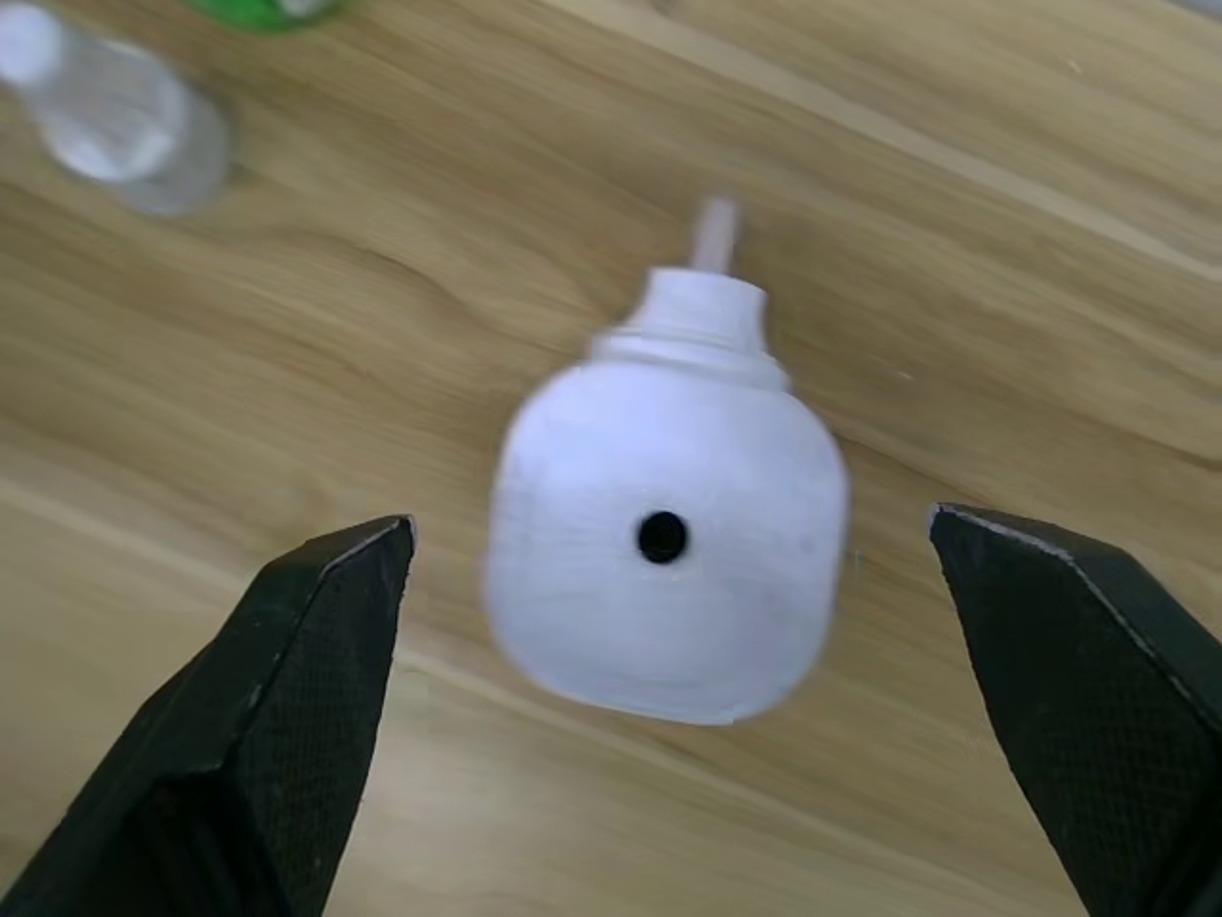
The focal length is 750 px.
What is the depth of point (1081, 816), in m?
0.072
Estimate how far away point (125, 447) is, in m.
0.153
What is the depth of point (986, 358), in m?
0.156
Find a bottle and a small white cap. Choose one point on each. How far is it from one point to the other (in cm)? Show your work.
Bottle: pixel (121, 119), depth ≈ 12.5 cm
Small white cap: pixel (31, 46), depth ≈ 11.0 cm
Difference across the image ≈ 0.4 cm
Depth difference = 12.5 - 11.0 = 1.5 cm
Total distance = √(difference across the image² + depth difference²) = √(0.4² + 1.5²) = 1.6 cm
